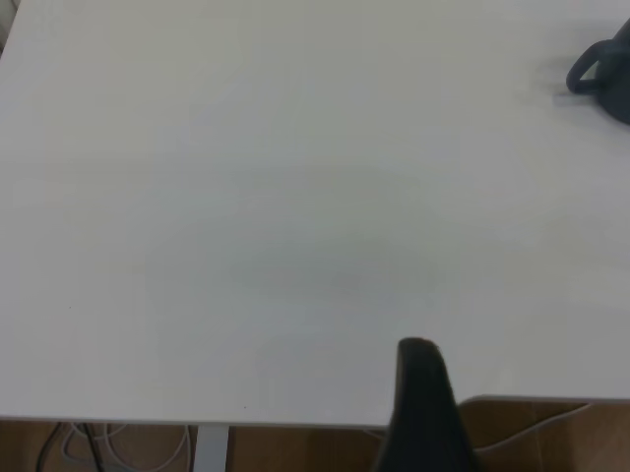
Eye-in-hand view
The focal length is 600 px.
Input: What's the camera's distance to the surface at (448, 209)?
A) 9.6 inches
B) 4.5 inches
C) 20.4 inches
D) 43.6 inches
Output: C
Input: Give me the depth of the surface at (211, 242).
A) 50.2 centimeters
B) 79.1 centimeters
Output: A
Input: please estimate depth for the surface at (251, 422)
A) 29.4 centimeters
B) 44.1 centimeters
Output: B
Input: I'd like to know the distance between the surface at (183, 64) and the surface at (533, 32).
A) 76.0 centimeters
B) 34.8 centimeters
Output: B
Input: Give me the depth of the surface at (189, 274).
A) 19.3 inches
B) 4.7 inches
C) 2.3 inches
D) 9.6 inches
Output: A
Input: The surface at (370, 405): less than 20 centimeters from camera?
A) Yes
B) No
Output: A
